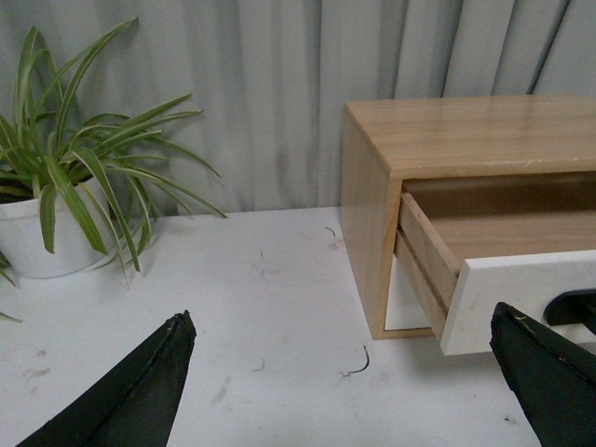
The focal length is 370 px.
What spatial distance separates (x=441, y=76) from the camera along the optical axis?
1.894ft

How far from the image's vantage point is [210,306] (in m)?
0.472

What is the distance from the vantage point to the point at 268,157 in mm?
628

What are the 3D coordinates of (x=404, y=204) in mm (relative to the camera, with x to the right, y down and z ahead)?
(92, -21, 322)

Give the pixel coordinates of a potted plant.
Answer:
[73, 182]

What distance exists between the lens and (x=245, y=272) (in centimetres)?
53.0

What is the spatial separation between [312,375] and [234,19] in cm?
47.9

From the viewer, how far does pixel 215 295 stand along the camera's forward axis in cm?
48.9

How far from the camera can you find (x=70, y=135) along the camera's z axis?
56.0cm

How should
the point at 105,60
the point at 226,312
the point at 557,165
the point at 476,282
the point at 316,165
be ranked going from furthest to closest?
1. the point at 316,165
2. the point at 105,60
3. the point at 226,312
4. the point at 557,165
5. the point at 476,282

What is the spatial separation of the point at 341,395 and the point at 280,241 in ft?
0.925

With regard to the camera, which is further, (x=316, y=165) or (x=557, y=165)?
(x=316, y=165)

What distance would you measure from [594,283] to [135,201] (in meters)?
0.611

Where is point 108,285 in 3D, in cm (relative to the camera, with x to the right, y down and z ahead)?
(-26.1, 7.8, 50.9)

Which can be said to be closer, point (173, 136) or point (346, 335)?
point (346, 335)

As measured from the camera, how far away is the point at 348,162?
511mm

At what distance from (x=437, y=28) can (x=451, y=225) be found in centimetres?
33.1

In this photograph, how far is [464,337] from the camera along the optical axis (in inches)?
9.63
